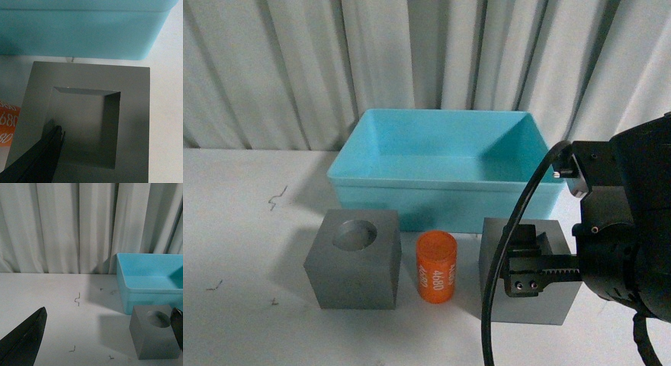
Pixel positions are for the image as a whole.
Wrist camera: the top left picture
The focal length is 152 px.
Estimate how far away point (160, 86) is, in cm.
18.9
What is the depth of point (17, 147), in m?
0.098
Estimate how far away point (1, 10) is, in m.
0.129
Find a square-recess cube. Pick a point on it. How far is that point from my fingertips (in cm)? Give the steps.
Where the fingertips would meet: at (116, 127), depth: about 10.0 cm
Square-recess cube: at (135, 114), depth: about 9.9 cm
Forward = object depth - fingertip depth = 9.9 - 10.0 = -0.1 cm
Right of the fingertips: about 1.2 cm
Down from the fingertips: about -0.8 cm
Distance = sqrt(forward^2 + right^2 + down^2) = sqrt((-0.1)^2 + 1.2^2 + (-0.8)^2) = 1.4 cm
